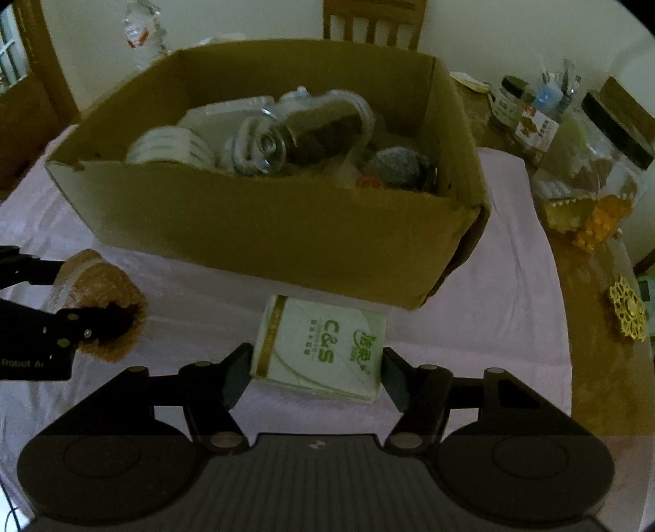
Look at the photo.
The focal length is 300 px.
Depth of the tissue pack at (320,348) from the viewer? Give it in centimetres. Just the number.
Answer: 12.5
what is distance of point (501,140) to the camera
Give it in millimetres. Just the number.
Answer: 330
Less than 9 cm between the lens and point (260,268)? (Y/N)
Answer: N
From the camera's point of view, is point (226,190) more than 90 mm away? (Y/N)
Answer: Y
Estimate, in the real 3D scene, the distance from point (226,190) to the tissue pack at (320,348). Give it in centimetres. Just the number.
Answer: 8.1
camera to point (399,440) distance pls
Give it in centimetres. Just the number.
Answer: 5.5
